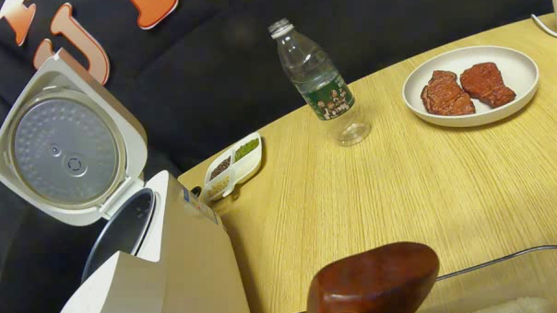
**Depth-wise, the spot at pixel (345, 34) or the spot at pixel (300, 230): which comes first?**
spot at pixel (300, 230)

**What is the distance between the spot at pixel (192, 206) and the spot at pixel (345, 34), measured point to point (centimetres)? Number only.**
45.5

**If I drew a straight line from the spot at pixel (300, 230) to the spot at pixel (263, 285), how long would it be (centimetres)? Number only.**
9.0

**Which is at a greater distance from the camera, the spot at pixel (263, 285) or the spot at pixel (132, 162)?**
spot at pixel (132, 162)

